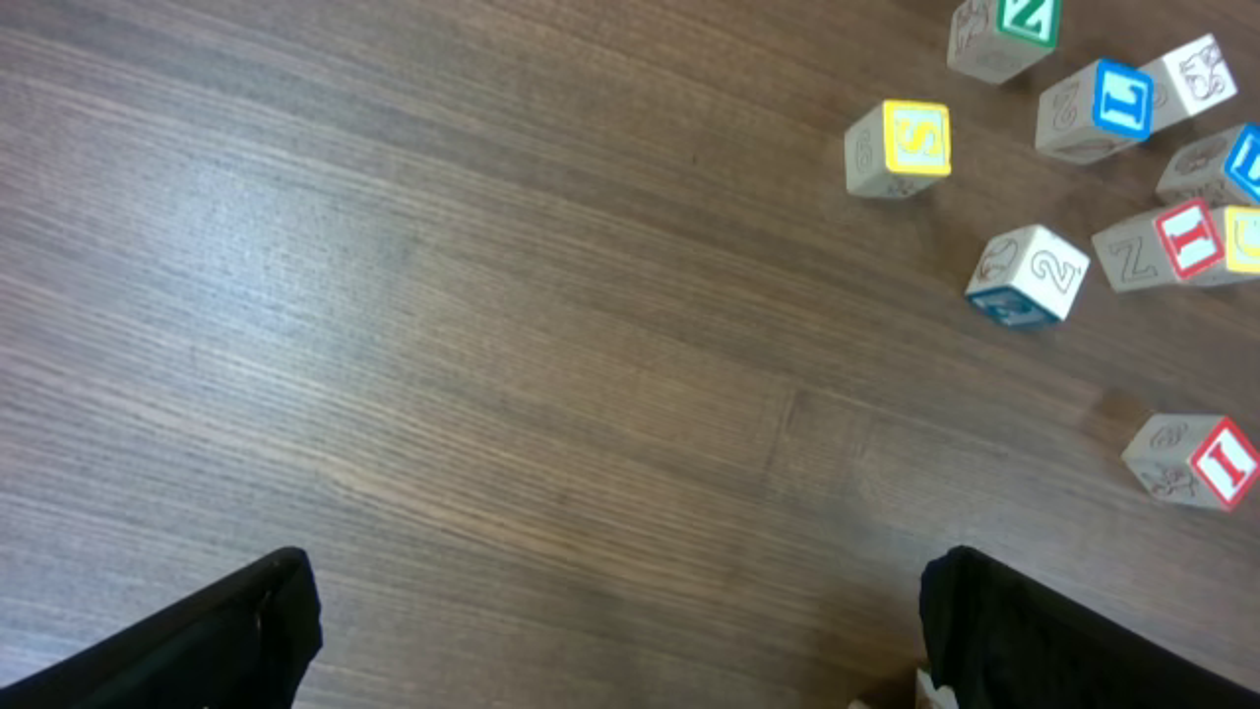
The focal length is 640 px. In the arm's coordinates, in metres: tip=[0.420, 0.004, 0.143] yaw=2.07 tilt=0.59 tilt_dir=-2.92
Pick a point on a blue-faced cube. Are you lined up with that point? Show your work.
Blue-faced cube: at (1095, 115)
Spot straight below the gripper: (557, 485)
Error right in the image ≈ 0.224 m
Error up in the image ≈ 0.157 m
Image right, in the arm's axes = (cos(yaw), sin(yaw)) = (cos(2.07), sin(2.07)) = (-0.479, 0.878)
Image up, in the arm's axes = (-sin(yaw), cos(yaw)) = (-0.878, -0.479)
Move = error right · image right + error up · image up = 0.224 · (-0.479, 0.878) + 0.157 · (-0.878, -0.479) = (-0.245, 0.121) m
Goal = tip + move = (0.420, 0.004) + (-0.245, 0.121) = (0.175, 0.125) m
Distance to move = √((-0.245)² + 0.121²) = 0.273 m
Lined up (within 0.02 m)? 0.273 ≥ 0.02, so no
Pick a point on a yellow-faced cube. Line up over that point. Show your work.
Yellow-faced cube: at (898, 134)
Spot straight below the gripper: (557, 485)
Error right in the image ≈ 0.129 m
Error up in the image ≈ 0.138 m
Image right, in the arm's axes = (cos(yaw), sin(yaw)) = (cos(2.07), sin(2.07)) = (-0.479, 0.878)
Image up, in the arm's axes = (-sin(yaw), cos(yaw)) = (-0.878, -0.479)
Move = error right · image right + error up · image up = 0.129 · (-0.479, 0.878) + 0.138 · (-0.878, -0.479) = (-0.183, 0.047) m
Goal = tip + move = (0.420, 0.004) + (-0.183, 0.047) = (0.237, 0.051) m
Distance to move = √((-0.183)² + 0.047²) = 0.189 m
Lined up before moving (within 0.02 m)? 0.189 ≥ 0.02, so no
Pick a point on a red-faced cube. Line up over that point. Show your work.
Red-faced cube: at (1192, 459)
Spot straight below the gripper: (557, 485)
Error right in the image ≈ 0.264 m
Error up in the image ≈ 0.010 m
Image right, in the arm's axes = (cos(yaw), sin(yaw)) = (cos(2.07), sin(2.07)) = (-0.479, 0.878)
Image up, in the arm's axes = (-sin(yaw), cos(yaw)) = (-0.878, -0.479)
Move = error right · image right + error up · image up = 0.264 · (-0.479, 0.878) + 0.010 · (-0.878, -0.479) = (-0.135, 0.227) m
Goal = tip + move = (0.420, 0.004) + (-0.135, 0.227) = (0.285, 0.231) m
Distance to move = √((-0.135)² + 0.227²) = 0.264 m
Lined up before moving (within 0.02 m)? 0.264 ≥ 0.02, so no
